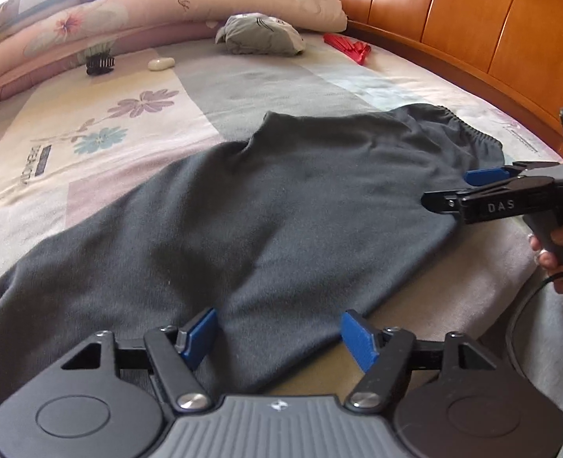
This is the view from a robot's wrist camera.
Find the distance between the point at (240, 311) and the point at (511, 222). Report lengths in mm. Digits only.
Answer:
299
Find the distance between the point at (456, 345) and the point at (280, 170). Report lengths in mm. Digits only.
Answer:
203
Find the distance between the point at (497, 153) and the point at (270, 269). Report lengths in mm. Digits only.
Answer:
356
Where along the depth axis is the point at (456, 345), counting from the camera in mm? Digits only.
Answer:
79
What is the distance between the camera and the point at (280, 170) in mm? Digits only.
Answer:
252
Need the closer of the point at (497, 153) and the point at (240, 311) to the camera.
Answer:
point at (240, 311)
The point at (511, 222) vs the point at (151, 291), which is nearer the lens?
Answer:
point at (151, 291)
